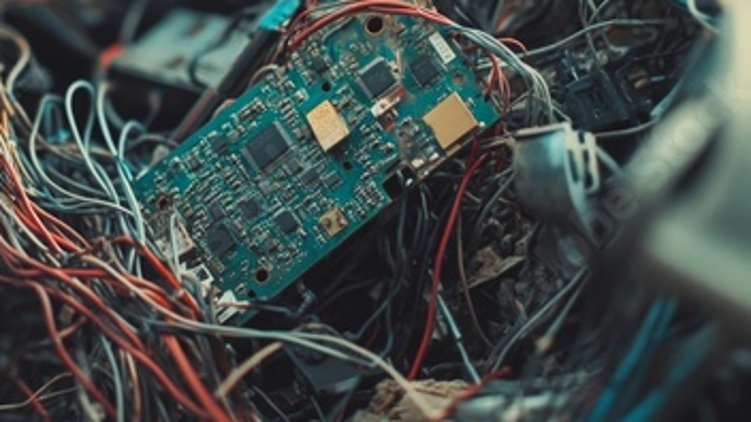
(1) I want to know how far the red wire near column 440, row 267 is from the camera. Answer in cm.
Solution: 49.5 cm
